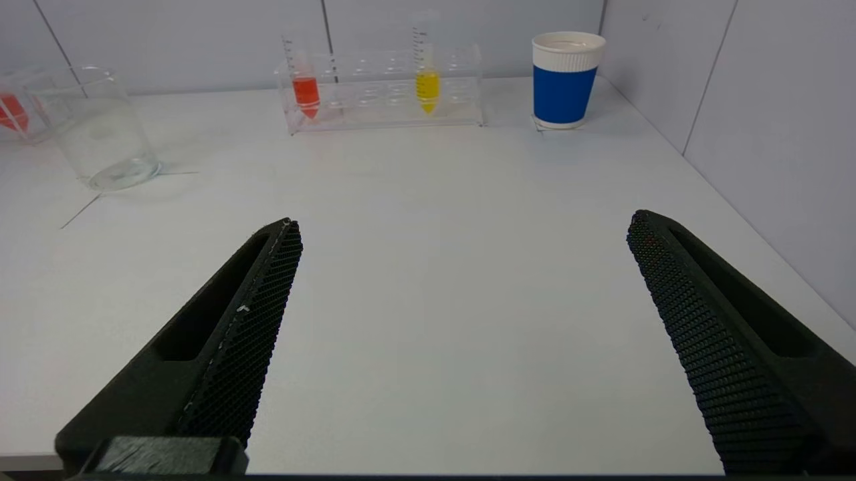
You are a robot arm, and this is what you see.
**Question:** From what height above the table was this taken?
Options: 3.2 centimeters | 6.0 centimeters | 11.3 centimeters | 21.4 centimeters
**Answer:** 21.4 centimeters

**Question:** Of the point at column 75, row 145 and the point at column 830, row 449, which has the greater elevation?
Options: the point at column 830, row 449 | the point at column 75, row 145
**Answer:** the point at column 830, row 449

